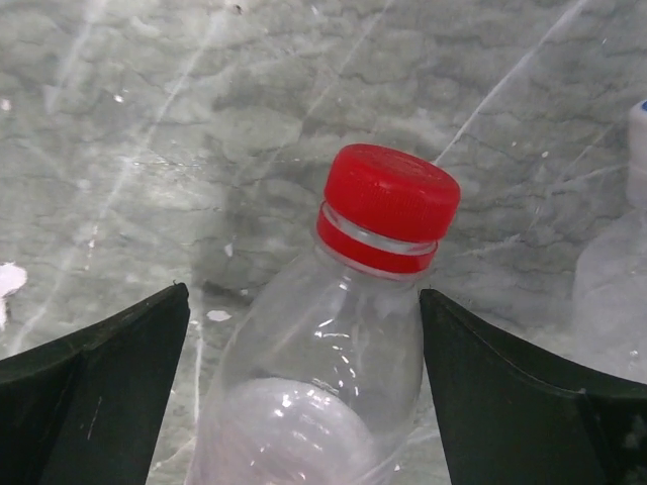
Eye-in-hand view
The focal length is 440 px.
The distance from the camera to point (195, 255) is 15 centimeters.
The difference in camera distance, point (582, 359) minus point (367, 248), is 6 centimeters.
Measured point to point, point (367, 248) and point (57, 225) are 11 centimeters apart.
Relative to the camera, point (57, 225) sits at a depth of 15 centimeters.
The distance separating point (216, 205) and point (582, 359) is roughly 15 centimeters.
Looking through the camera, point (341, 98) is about 13 centimeters away.
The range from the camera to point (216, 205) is 15 centimeters.
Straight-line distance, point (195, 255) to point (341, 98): 7 centimeters.
